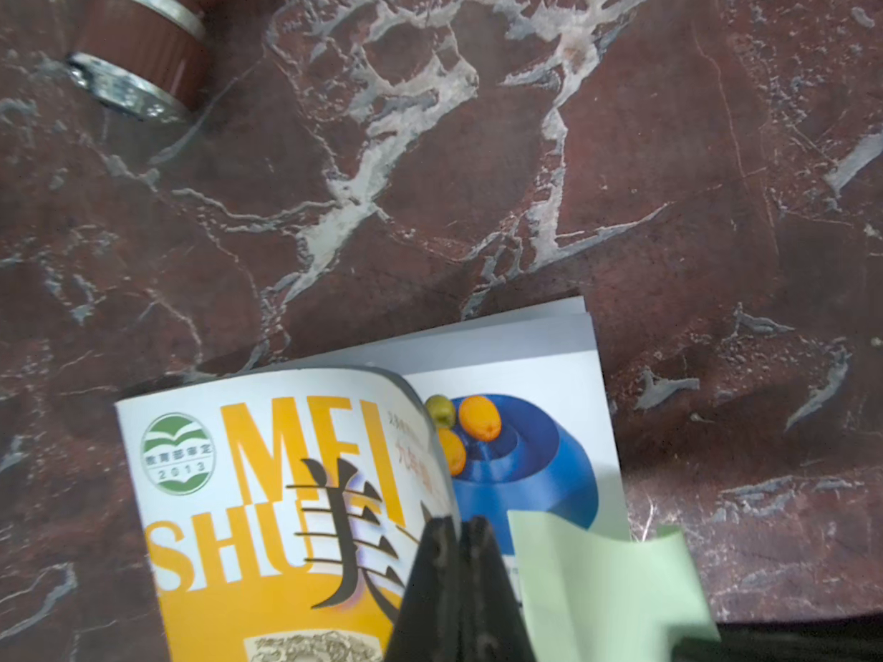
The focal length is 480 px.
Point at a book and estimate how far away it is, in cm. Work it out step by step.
Location: (296, 466)
Edges: (150, 568), (617, 460)
Size in the image = sqrt((617 - 150)^2 + (568 - 460)^2) = 479 px
True size: about 17.5 cm
Depth = focal length * true size / size in the image = 480 * 17.5 / 479 = 17.5 cm
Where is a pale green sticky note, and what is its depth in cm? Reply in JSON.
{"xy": [611, 597], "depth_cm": 13.8}
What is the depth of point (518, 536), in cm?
15.8
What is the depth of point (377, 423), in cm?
15.8
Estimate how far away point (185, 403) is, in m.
0.173
